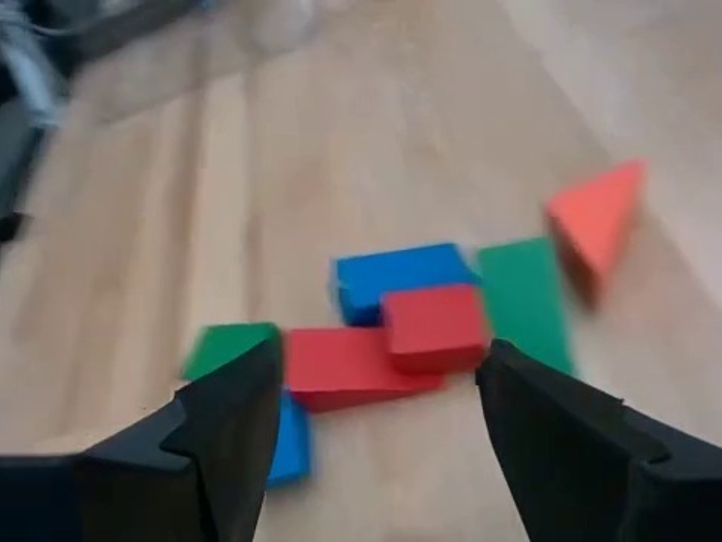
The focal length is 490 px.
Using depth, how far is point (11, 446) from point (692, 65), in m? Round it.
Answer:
approx. 0.41 meters
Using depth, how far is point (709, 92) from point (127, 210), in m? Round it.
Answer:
approx. 0.36 meters
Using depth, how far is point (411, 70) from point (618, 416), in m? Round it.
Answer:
approx. 0.30 meters
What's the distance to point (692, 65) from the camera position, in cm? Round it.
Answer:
approx. 25 centimeters
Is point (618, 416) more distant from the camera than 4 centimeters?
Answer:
yes
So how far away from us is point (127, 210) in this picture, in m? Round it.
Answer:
approx. 0.35 meters
